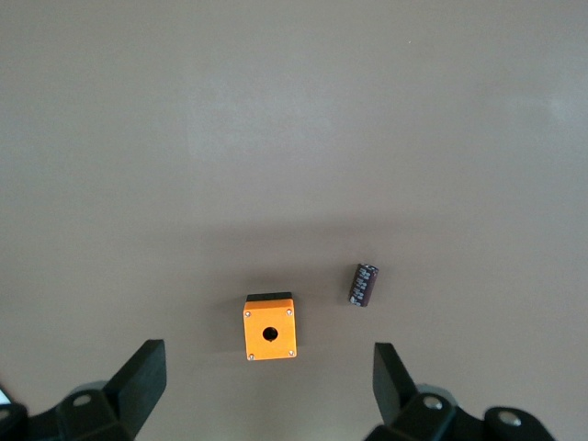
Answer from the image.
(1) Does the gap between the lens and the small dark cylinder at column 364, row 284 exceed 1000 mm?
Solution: No
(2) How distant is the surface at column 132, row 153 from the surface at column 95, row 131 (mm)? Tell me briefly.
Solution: Around 61 mm, point to point.
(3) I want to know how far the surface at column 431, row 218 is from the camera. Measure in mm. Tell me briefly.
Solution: The depth is 558 mm.
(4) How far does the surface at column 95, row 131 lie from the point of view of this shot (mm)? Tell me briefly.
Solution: The depth is 510 mm.
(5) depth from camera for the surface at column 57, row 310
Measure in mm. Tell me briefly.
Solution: It's 550 mm away.
